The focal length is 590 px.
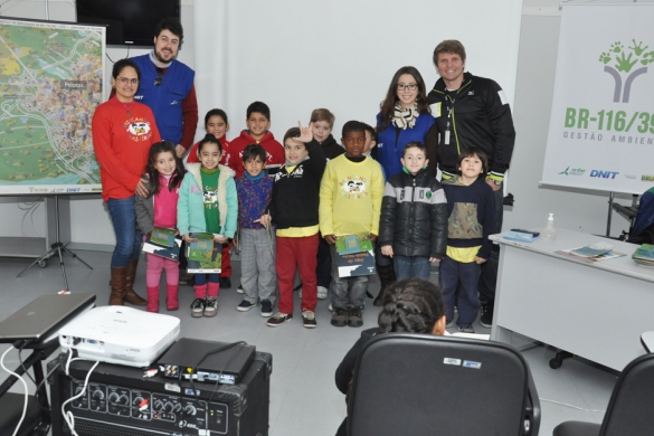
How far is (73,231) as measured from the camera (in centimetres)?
539

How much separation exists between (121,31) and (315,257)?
266cm

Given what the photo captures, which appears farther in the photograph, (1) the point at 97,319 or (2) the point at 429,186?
(2) the point at 429,186

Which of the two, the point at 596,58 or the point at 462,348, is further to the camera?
the point at 596,58

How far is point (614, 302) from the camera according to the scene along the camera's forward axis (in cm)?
277

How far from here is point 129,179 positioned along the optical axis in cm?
372

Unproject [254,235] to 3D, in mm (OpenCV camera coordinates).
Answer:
(-473, 113, 3829)

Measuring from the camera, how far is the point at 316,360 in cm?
322

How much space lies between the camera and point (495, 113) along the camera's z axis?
3.81 meters

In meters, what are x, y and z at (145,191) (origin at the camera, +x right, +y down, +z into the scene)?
(-1.15, -0.17, 3.76)

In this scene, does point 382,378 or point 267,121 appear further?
point 267,121

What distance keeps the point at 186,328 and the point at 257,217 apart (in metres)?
0.82

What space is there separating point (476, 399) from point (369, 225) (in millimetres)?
2348

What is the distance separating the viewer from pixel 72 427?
1.71 metres

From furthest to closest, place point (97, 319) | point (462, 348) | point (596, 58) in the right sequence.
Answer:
point (596, 58) → point (97, 319) → point (462, 348)

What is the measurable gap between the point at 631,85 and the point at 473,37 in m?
1.15

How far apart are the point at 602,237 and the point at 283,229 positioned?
75.5 inches

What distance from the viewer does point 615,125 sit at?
4.15m

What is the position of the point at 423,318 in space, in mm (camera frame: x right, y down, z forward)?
(268, 279, 1633)

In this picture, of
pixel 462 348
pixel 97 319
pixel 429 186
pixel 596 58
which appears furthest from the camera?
pixel 596 58

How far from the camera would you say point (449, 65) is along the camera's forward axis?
12.3 feet

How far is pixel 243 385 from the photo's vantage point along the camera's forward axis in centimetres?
164

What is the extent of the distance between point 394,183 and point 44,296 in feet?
7.14
